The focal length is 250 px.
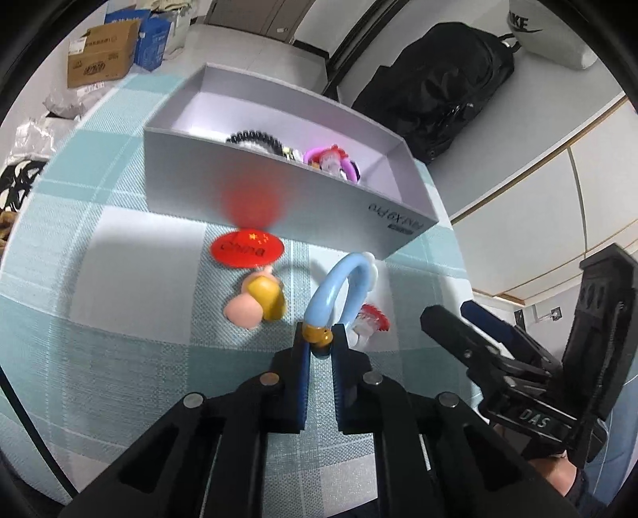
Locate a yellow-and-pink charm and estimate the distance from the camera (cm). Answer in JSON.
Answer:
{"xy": [259, 305], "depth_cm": 11.7}

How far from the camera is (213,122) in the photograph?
159 millimetres

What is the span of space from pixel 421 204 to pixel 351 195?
0.071 m

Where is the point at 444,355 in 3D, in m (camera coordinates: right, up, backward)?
(0.113, -0.075, -0.192)

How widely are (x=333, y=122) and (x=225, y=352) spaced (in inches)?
7.28

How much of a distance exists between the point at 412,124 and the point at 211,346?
500 millimetres

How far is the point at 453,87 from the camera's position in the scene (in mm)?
297

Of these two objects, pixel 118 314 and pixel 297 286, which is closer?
pixel 118 314

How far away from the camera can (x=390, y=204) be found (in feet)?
0.439

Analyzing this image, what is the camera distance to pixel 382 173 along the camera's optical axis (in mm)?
210

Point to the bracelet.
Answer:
(335, 285)

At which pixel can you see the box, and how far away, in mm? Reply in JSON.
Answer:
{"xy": [278, 207], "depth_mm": 133}

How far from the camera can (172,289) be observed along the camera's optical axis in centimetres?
11.5

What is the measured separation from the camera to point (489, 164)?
0.356m

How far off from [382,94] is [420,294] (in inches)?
18.15

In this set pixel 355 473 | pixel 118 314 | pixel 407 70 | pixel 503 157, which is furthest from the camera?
pixel 407 70

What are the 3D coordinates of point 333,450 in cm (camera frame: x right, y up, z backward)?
(0.9, -10.6, -11.7)

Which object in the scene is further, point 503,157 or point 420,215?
point 503,157

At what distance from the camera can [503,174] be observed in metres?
0.330

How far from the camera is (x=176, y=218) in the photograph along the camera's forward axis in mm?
130

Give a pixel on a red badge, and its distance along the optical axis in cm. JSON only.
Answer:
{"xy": [247, 248], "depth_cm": 12.8}
